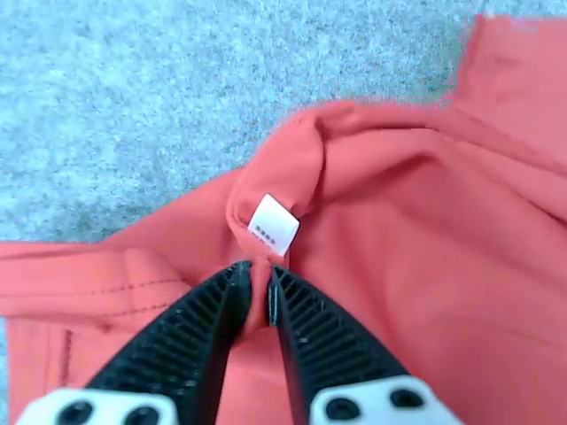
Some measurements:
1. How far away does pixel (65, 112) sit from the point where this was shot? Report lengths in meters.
0.144
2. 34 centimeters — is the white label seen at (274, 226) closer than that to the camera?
yes
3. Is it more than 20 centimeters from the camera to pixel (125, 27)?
no
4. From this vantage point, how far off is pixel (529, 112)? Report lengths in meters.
0.145
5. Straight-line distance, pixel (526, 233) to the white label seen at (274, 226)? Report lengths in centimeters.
9.0
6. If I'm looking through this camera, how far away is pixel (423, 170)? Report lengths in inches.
5.7
